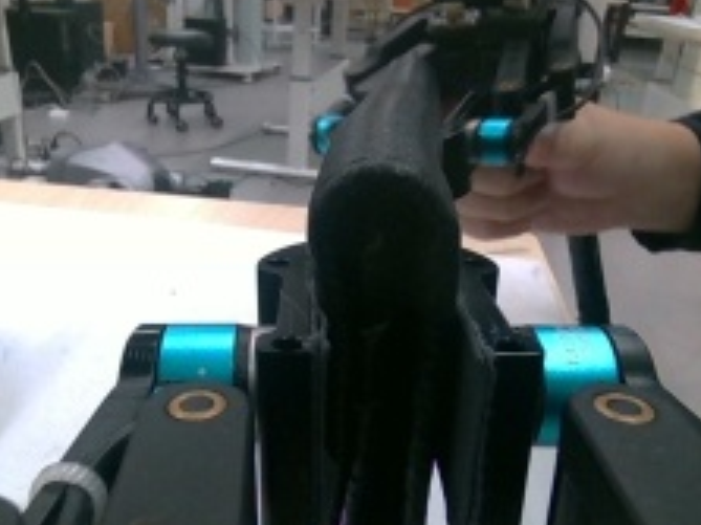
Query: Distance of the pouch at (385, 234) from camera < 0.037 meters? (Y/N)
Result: N
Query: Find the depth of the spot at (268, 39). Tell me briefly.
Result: Depth: 5.102 meters.
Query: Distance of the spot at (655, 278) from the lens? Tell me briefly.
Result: Approximately 2.190 meters.
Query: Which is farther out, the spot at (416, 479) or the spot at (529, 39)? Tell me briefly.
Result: That's the spot at (529, 39).
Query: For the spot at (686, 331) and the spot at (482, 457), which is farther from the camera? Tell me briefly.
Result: The spot at (686, 331) sits farther back.
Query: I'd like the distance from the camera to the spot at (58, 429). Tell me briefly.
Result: The depth is 0.290 meters.
